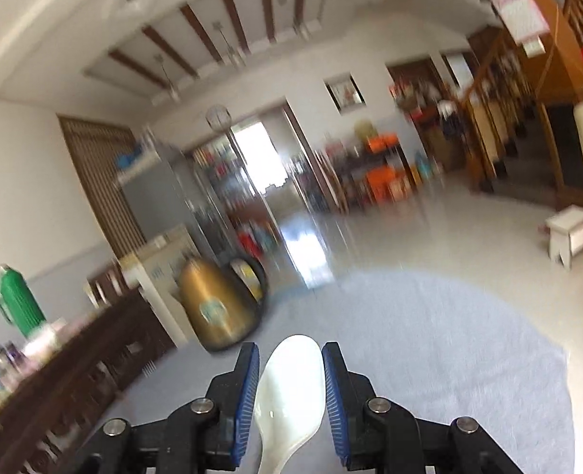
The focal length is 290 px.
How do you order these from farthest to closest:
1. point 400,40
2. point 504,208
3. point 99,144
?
1. point 400,40
2. point 99,144
3. point 504,208

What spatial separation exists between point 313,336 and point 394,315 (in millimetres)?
148

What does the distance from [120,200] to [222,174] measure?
2008 millimetres

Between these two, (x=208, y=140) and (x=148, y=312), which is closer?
(x=148, y=312)

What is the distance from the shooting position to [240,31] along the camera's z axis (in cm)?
281.9

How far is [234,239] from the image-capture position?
393.4 cm

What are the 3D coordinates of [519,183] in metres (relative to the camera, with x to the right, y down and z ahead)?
(2.012, -0.553, 1.999)

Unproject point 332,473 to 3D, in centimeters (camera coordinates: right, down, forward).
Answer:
(4.3, 23.4, 22.0)

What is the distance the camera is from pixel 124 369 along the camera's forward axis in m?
0.691

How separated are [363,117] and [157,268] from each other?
386.4 centimetres

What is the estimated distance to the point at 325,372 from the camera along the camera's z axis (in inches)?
3.95

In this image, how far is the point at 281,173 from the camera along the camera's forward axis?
469.5 centimetres

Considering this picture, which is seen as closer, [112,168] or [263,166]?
[112,168]

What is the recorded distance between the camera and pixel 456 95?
2.362 meters

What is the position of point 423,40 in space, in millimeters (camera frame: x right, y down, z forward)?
(2299, -3553, 3928)

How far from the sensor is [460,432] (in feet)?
0.185

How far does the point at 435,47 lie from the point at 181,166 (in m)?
4.687

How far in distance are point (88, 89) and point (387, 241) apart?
334.6 cm

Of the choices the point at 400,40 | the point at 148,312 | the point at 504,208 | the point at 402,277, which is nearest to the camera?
the point at 402,277

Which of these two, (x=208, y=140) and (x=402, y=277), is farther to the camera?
(x=208, y=140)

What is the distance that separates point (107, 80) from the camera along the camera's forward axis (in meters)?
2.342

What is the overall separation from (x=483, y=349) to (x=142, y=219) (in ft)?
10.429

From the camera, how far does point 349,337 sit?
1.466ft
